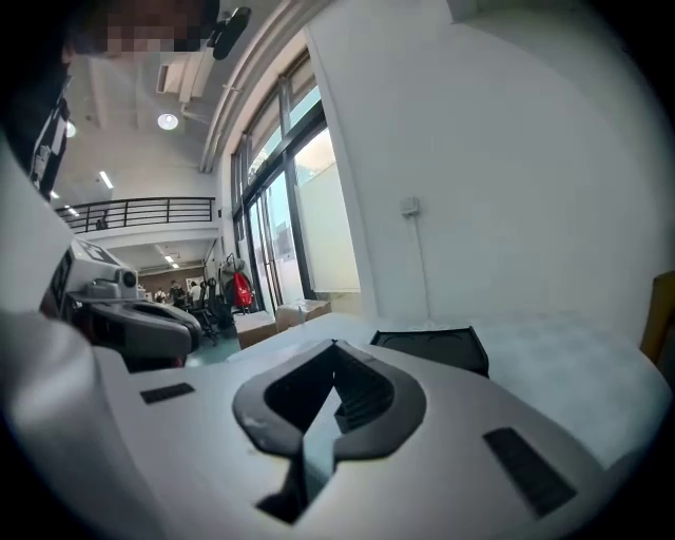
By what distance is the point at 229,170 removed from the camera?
3.27 m

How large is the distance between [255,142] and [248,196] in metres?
1.28

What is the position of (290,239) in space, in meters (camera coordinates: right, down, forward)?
(-0.588, -0.343, 1.922)

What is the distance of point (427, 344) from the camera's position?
0.31 meters

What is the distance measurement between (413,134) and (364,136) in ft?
1.00

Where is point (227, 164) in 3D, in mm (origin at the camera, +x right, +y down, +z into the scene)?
(-2886, -2706, 3233)

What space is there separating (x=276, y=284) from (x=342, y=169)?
187.7cm

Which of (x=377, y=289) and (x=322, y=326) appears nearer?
(x=322, y=326)

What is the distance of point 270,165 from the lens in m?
1.90

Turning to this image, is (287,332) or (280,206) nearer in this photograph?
(287,332)

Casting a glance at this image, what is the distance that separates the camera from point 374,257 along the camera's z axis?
87.6 centimetres

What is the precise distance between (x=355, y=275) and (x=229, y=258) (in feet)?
8.70

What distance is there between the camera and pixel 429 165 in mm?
612

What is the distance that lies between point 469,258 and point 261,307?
123.51 inches

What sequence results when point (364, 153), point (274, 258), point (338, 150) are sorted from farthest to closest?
point (274, 258)
point (338, 150)
point (364, 153)

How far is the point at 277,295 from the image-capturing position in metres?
2.31

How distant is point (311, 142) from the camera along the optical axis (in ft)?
5.07

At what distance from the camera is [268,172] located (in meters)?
2.03

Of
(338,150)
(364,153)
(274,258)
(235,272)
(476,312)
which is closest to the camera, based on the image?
(476,312)

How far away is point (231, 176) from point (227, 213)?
104.0cm

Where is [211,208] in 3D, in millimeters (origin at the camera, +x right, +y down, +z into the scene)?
(-3630, -1703, 3721)

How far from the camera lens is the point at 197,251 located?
3998 mm

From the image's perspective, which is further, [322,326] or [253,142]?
[253,142]
